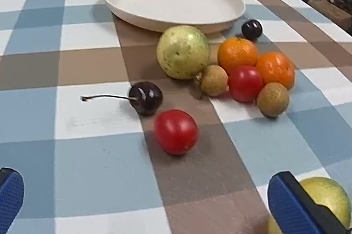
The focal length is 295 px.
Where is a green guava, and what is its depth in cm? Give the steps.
Location: (182, 52)
Edges: (155, 52), (210, 52)
Apparent size = 210 - 155 = 55 px
Actual size ~ 4.8 cm
Depth = focal length * actual size / apparent size = 295 * 4.8 / 55 = 25.7 cm
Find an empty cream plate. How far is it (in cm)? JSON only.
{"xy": [173, 2], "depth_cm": 43.1}
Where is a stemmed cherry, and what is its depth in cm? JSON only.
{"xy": [145, 98], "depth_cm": 22.6}
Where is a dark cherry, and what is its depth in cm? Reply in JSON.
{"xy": [251, 29], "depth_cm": 34.6}
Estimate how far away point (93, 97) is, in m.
0.252
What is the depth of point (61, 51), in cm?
31.1
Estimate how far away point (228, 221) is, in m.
0.162
